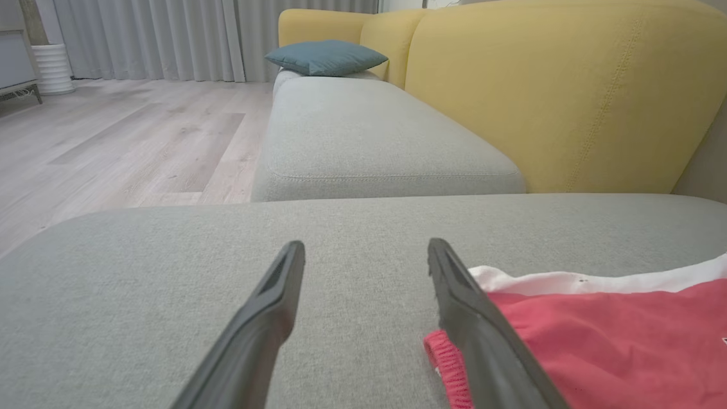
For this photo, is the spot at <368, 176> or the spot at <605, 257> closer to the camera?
the spot at <605, 257>
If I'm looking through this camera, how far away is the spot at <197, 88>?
115 inches
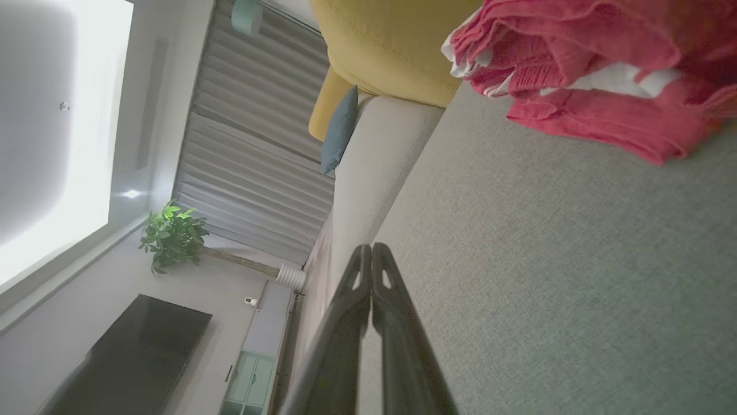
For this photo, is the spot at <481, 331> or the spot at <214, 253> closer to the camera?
the spot at <481, 331>
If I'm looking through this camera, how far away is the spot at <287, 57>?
129 inches
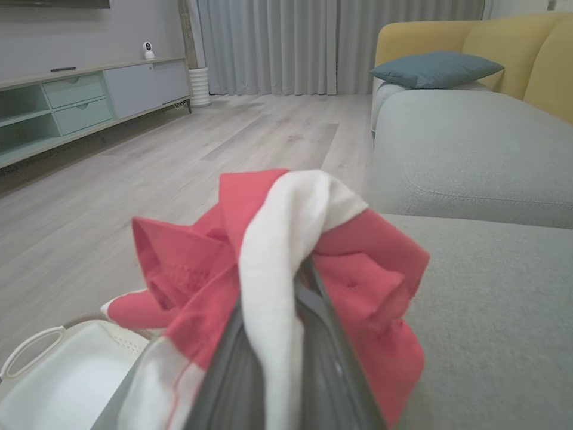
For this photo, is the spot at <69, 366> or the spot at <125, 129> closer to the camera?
the spot at <69, 366>
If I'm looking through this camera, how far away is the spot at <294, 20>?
127 inches
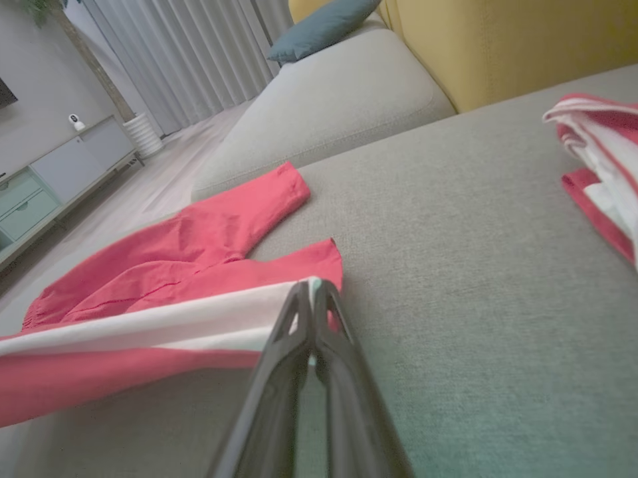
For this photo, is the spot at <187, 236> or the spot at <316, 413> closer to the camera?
the spot at <316, 413>
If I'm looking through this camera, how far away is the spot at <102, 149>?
104 inches
